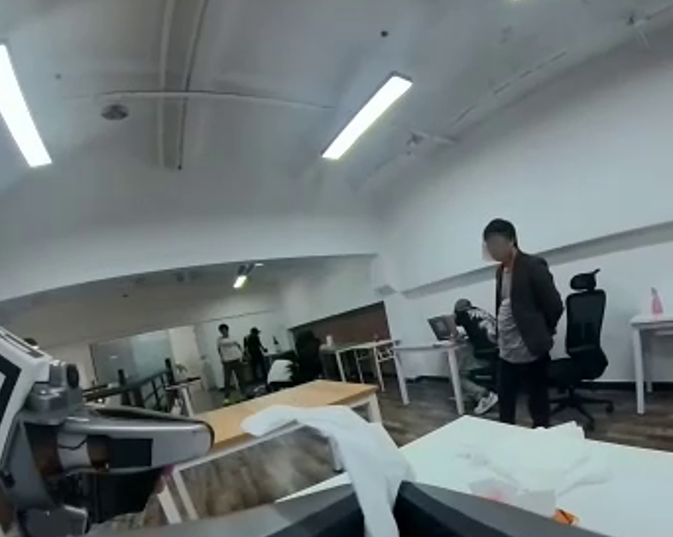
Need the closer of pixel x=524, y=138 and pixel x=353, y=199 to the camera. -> Pixel x=524, y=138
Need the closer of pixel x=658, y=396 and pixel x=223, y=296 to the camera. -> Pixel x=658, y=396
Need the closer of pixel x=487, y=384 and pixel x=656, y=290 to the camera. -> Pixel x=656, y=290
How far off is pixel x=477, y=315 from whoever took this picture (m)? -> About 2.41 meters
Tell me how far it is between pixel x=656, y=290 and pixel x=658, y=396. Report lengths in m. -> About 0.85 meters
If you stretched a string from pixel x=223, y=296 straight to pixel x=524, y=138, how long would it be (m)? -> About 4.85 meters
